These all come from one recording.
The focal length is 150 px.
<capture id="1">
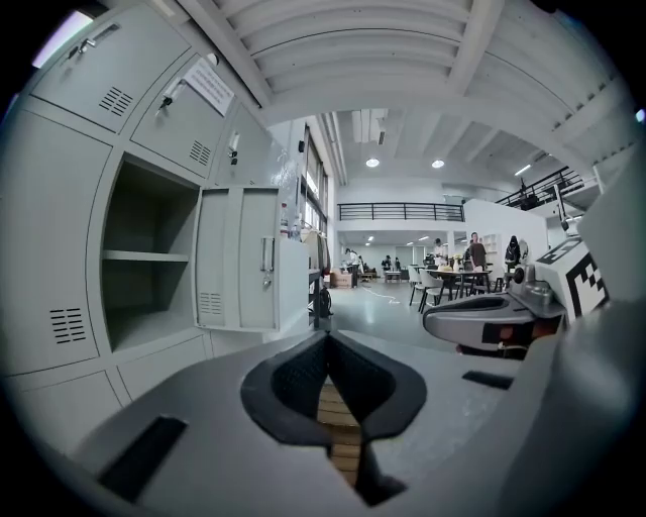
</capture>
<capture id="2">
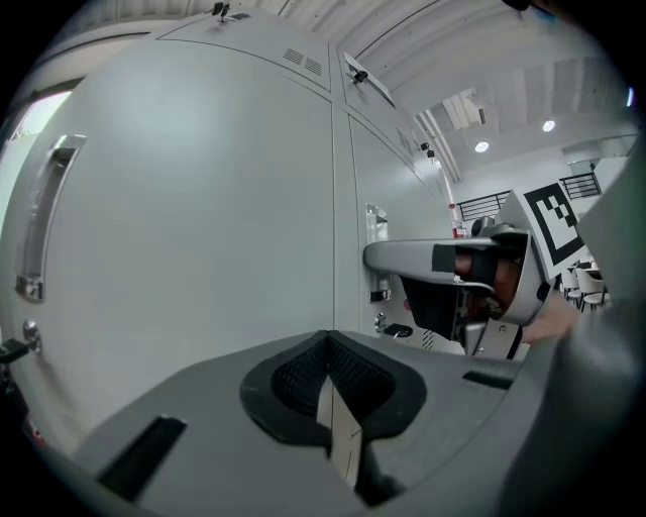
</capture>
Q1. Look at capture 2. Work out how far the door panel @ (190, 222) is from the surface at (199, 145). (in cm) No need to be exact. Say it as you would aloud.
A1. Five centimetres

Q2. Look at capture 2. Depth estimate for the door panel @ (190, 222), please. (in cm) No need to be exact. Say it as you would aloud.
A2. Seven centimetres

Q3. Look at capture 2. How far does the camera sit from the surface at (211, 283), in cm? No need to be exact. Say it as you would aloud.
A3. Seven centimetres

